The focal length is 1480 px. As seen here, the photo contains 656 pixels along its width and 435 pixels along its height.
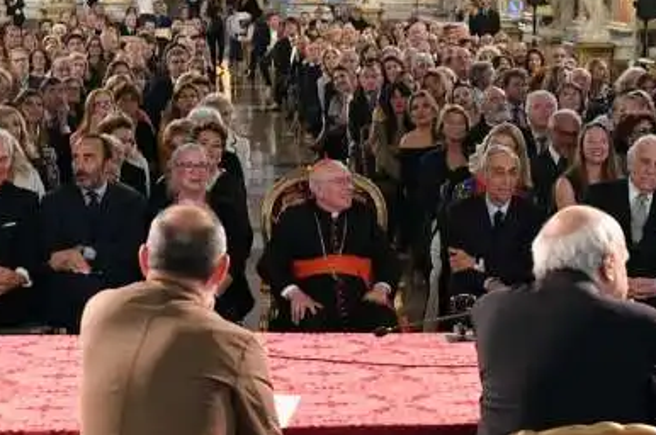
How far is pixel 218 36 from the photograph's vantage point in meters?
31.0

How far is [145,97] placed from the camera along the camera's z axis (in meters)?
13.0

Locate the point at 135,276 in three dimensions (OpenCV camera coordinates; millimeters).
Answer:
(-849, 258, 6582)

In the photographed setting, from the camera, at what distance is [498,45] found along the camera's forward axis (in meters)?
16.1

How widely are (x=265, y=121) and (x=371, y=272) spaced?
46.7 feet

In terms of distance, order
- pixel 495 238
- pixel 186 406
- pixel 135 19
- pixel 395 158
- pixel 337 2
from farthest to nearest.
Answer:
pixel 337 2 > pixel 135 19 > pixel 395 158 > pixel 495 238 > pixel 186 406

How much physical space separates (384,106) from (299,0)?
1950 cm

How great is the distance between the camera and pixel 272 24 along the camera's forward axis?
24043mm

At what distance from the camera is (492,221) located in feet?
21.0

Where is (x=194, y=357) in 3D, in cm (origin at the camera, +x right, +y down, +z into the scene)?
(-29, 31, 328)

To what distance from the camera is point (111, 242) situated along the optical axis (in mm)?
6559

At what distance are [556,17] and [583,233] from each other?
17.9m

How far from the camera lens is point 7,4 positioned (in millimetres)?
29609

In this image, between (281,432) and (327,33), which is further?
(327,33)

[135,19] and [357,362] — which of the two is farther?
[135,19]

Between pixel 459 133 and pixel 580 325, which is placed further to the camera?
pixel 459 133

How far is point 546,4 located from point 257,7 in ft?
36.1

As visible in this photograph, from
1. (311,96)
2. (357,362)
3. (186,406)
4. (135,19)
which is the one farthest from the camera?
(135,19)

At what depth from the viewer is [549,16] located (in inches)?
854

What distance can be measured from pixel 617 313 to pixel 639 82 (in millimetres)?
7434

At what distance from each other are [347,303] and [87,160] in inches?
53.4

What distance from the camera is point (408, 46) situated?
16238 millimetres

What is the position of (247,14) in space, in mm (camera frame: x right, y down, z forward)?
(-1660, -4189, 30677)
